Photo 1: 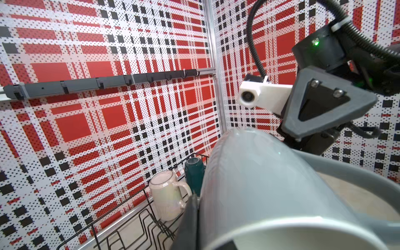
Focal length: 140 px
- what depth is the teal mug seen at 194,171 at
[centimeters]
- about 49.2 cm
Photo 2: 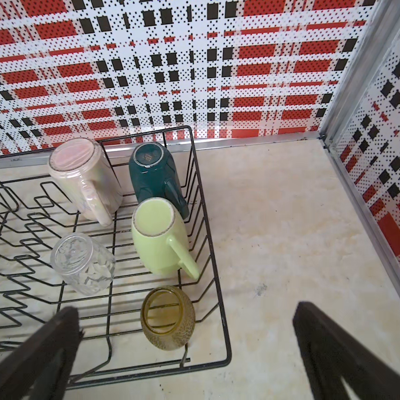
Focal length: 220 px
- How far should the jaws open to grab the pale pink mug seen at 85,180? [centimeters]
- about 8.4 cm
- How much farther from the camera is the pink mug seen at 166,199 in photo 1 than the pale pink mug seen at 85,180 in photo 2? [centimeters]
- 7.7 cm
